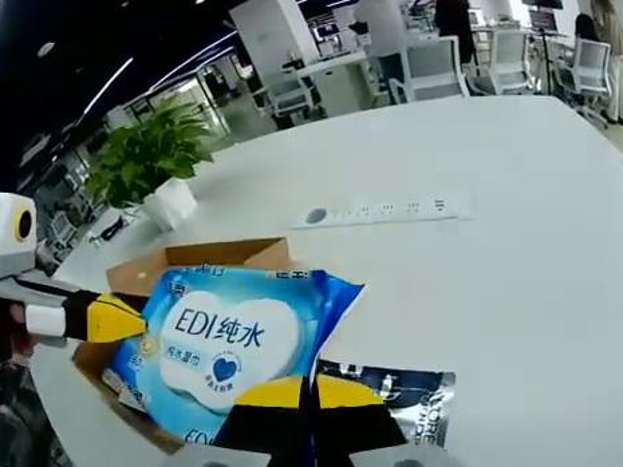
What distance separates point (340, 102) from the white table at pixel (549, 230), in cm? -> Approx. 302.6 cm.
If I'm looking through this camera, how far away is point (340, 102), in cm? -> Approx. 292.8 cm.
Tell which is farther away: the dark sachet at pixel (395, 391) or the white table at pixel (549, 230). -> The white table.
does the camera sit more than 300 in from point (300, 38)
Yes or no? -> No.
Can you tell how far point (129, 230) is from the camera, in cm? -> Approx. 91.7 cm.
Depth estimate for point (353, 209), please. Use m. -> Approx. 0.482 m.
